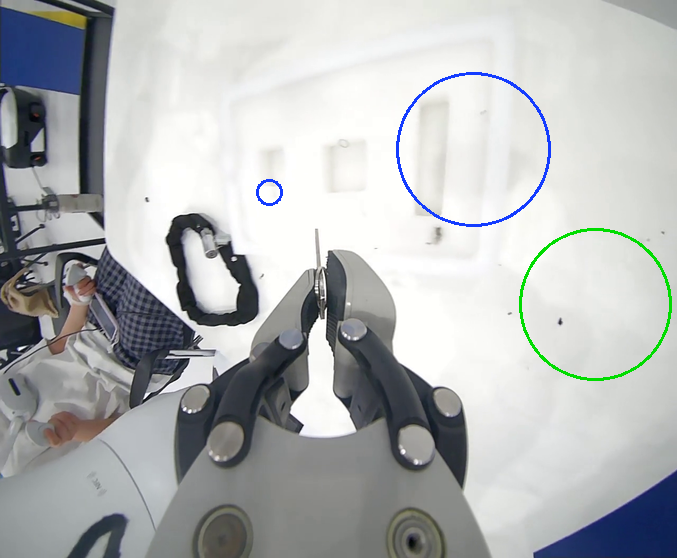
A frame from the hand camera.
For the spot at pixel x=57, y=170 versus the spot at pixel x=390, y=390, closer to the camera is the spot at pixel x=390, y=390.
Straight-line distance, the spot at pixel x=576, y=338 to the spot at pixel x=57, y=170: 138.4 in.
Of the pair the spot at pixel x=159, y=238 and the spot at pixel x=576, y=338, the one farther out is the spot at pixel x=159, y=238.
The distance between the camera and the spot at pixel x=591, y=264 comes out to 7.8 in.
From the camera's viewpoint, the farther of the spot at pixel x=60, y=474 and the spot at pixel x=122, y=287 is the spot at pixel x=122, y=287.
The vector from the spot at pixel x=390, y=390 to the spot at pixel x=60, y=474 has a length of 21.4 in.
